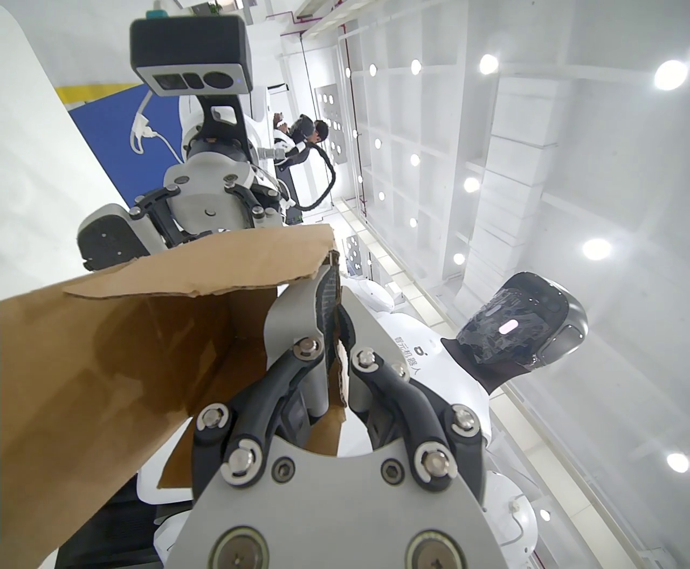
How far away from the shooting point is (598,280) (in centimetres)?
297.2

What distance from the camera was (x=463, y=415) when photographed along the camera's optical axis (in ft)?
0.233

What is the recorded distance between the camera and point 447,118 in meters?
4.299

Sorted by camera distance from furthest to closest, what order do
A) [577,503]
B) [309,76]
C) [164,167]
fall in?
[309,76] > [577,503] > [164,167]

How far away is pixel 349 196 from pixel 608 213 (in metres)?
6.593

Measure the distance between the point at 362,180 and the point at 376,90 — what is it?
2375mm

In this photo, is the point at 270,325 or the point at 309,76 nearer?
the point at 270,325

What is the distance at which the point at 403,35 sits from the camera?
4487 mm

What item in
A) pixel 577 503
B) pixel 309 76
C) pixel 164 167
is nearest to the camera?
pixel 164 167

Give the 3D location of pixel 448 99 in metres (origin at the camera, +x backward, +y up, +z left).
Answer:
(-4.137, 3.194, -1.880)

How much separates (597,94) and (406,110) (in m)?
3.464

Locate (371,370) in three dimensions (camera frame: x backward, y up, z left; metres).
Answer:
(-0.083, -0.026, -0.011)

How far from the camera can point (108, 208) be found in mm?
168

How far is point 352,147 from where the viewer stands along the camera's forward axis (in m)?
7.361

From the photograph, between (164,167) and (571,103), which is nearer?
(164,167)

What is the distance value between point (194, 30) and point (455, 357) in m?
0.574

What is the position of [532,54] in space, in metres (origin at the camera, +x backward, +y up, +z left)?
(-2.771, 2.823, -2.338)

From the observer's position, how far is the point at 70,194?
456 millimetres

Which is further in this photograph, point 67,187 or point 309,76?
point 309,76

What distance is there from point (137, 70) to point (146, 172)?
5.108 ft

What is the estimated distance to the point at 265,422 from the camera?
0.221 ft

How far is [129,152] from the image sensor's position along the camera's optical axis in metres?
1.241

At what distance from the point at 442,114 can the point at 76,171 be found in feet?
17.663
